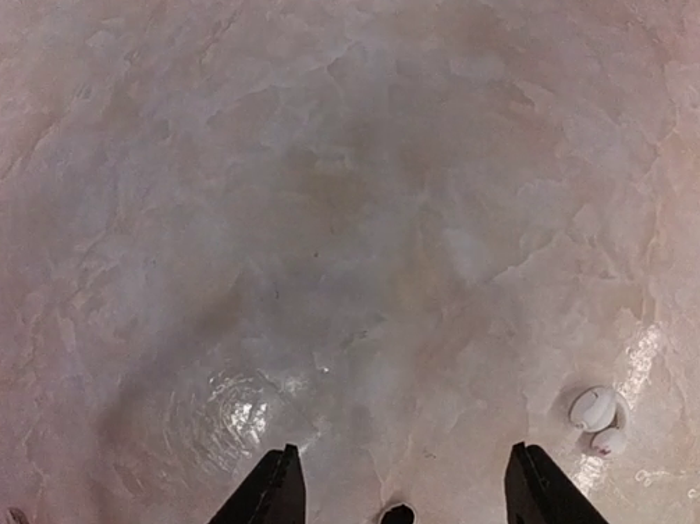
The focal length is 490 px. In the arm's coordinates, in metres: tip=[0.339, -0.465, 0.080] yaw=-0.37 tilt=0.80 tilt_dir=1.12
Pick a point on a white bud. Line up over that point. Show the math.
White bud: pixel (592, 407)
Going straight down, the gripper lands at: (387, 441)
Gap right in the picture ≈ 0.072 m
Gap up in the picture ≈ 0.006 m
Picture right, in the arm's axes = (cos(yaw), sin(yaw)) = (cos(-0.37), sin(-0.37)) = (0.932, -0.362)
Picture up, in the arm's axes = (-sin(yaw), cos(yaw)) = (0.362, 0.932)
Move = gap right × picture right + gap up × picture up = 0.072 × (0.932, -0.362) + 0.006 × (0.362, 0.932) = (0.069, -0.020) m
New position = tip + move = (0.339, -0.465) + (0.069, -0.020) = (0.408, -0.485) m
Distance to move = √(0.069² + (-0.020)²) = 0.072 m
Lined up before the move (within 0.02 m)? 0.072 ≥ 0.02, so no
